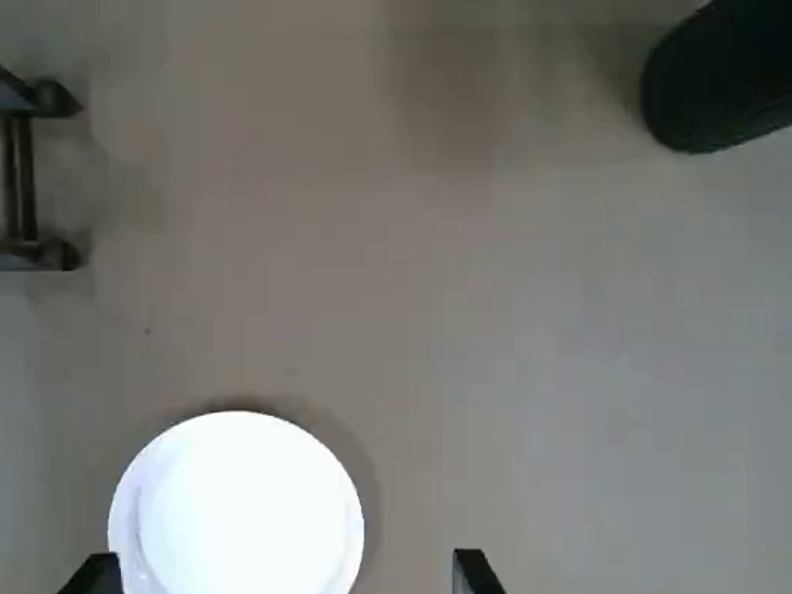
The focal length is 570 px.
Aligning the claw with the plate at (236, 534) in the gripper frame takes 5.8 cm left and 11.1 cm down.
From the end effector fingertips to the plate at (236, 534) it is 29.3 cm.
